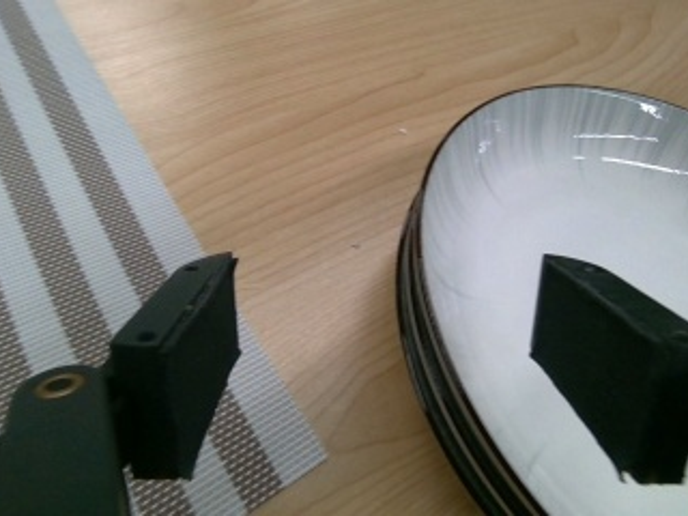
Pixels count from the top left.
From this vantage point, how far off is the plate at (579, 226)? ~181 mm
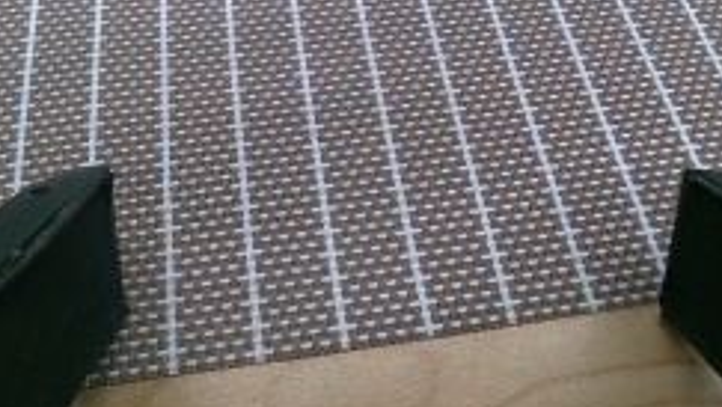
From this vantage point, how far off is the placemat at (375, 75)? ~119 mm
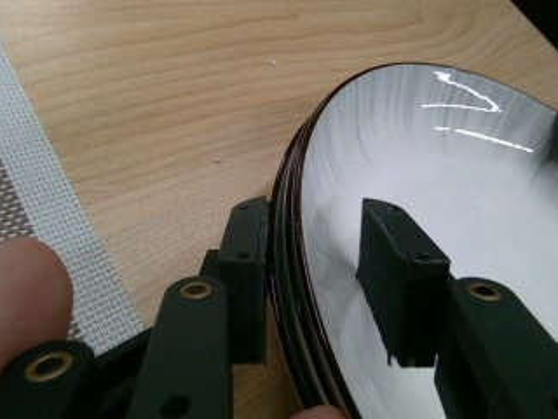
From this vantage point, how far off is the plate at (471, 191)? ~178 mm
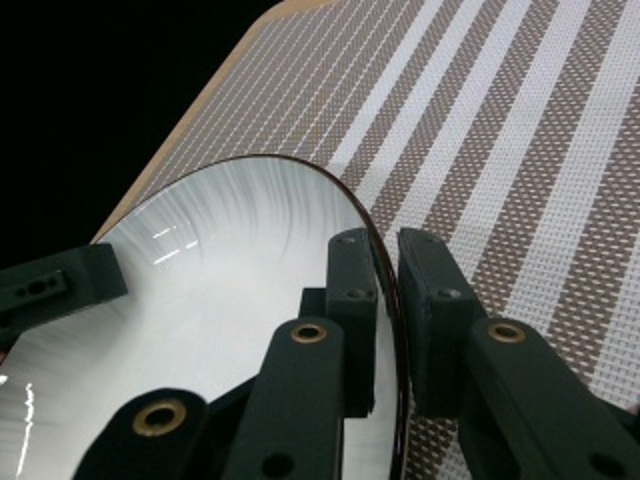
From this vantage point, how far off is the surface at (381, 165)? ~160 mm
